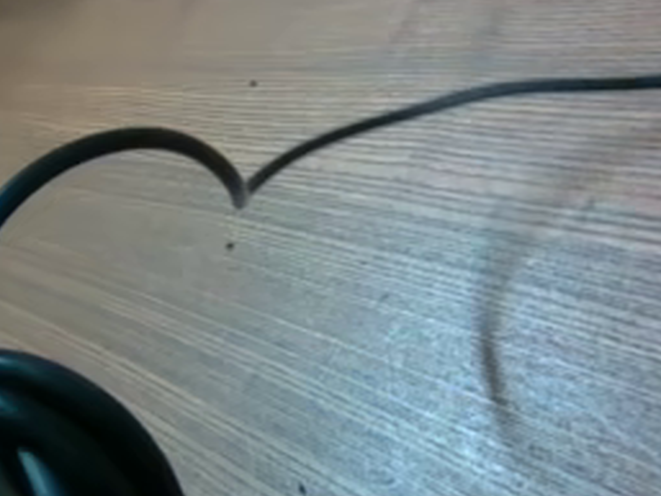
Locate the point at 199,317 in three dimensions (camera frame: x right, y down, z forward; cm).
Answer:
(-4.6, 2.4, 29.0)

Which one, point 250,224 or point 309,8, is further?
point 309,8

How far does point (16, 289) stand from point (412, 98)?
206 mm

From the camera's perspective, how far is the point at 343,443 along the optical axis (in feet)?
0.742

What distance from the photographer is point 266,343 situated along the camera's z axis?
26.4cm

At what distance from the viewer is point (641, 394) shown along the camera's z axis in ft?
0.634

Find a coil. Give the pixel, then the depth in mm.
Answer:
(65, 440), 92 mm

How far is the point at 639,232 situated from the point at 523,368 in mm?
42

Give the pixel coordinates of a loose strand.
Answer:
[528,86]

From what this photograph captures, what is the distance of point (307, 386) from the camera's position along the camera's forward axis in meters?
0.244

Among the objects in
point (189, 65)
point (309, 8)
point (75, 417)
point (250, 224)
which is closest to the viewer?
point (75, 417)

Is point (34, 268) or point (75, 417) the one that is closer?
point (75, 417)

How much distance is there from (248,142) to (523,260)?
5.50 inches

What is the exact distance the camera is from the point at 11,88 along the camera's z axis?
542 millimetres

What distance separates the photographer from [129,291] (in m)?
0.324

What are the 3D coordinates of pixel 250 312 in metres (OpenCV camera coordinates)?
(-0.027, 0.021, 0.276)

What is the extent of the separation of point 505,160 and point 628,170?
3.5 centimetres

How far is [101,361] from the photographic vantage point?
0.308 metres

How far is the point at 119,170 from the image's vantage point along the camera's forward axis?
385 millimetres
